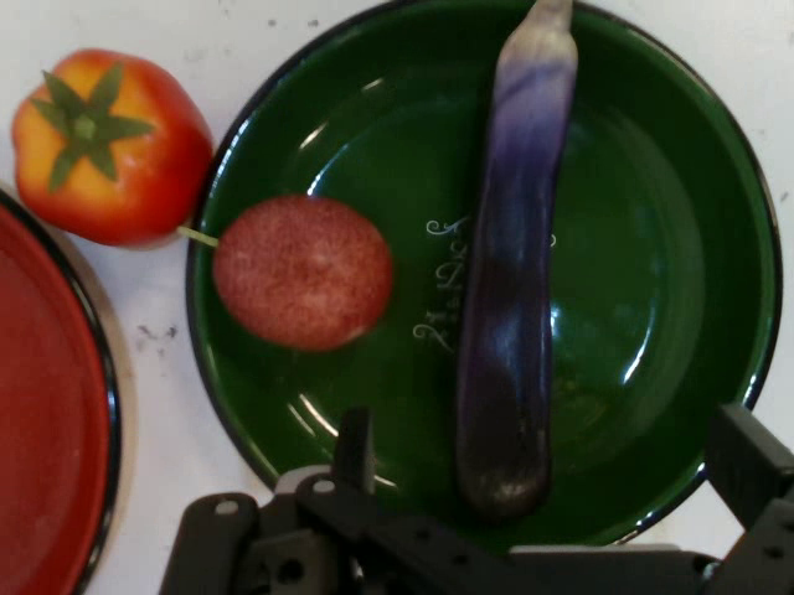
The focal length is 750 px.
the round speckled red fruit how wide
Give it in mm. Answer in JSON.
=> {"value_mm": 66}
What's the camera depth reading for the red plate (mm)? Answer in JSON.
=> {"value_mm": 325}
Estimate depth: the round speckled red fruit. Give it in mm. Answer in JSON.
=> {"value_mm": 264}
